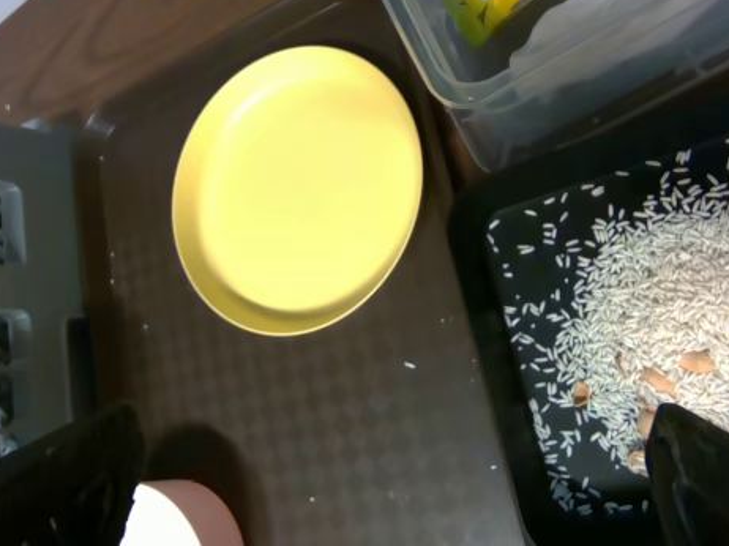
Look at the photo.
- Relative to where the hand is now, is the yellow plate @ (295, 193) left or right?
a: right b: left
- b
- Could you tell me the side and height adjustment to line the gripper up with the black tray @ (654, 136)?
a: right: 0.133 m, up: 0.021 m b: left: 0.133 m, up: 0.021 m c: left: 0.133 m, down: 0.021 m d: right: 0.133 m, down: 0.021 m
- a
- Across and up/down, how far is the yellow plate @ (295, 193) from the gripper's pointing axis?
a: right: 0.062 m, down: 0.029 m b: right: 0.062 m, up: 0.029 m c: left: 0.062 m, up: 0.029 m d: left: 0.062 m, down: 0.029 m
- d
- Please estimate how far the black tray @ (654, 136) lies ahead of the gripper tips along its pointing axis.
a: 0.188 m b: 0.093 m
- a
